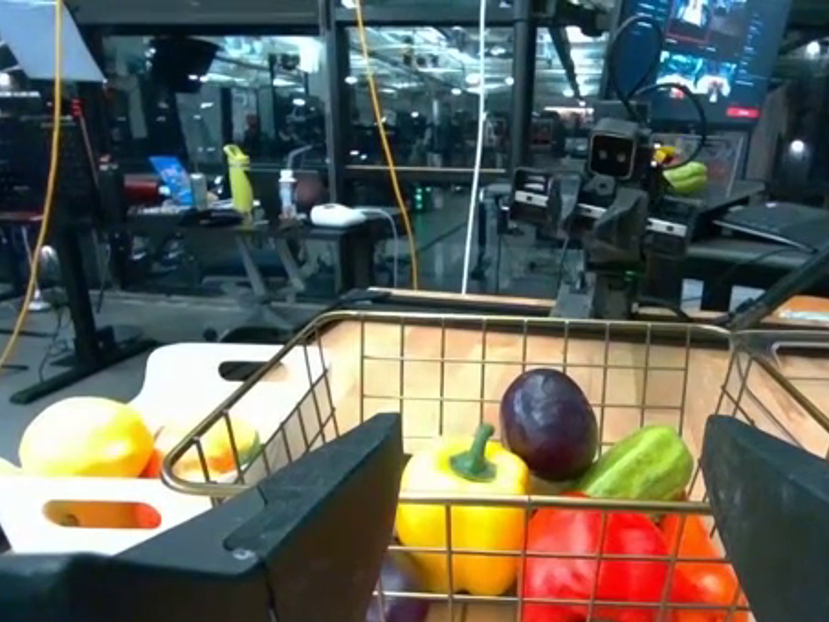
If someone at the camera is told to take the leftmost of the two, which do they pick, the green cucumber or the yellow pepper at (472, 468)? Answer in JSON.
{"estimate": "the yellow pepper"}
If the image were wrongly displayed as its mirror image, which way would one look from the yellow pepper at (472, 468) to find the green cucumber, right or left? Answer in JSON.
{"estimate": "left"}
Working up from the photo's lower edge, would the round purple eggplant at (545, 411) be met later than the small red pepper at (562, 529)? Answer in JSON.
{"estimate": "yes"}
If a curtain were drawn across the photo starting from the right edge, would the round purple eggplant be hidden before the centre is? Answer in JSON.
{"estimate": "yes"}
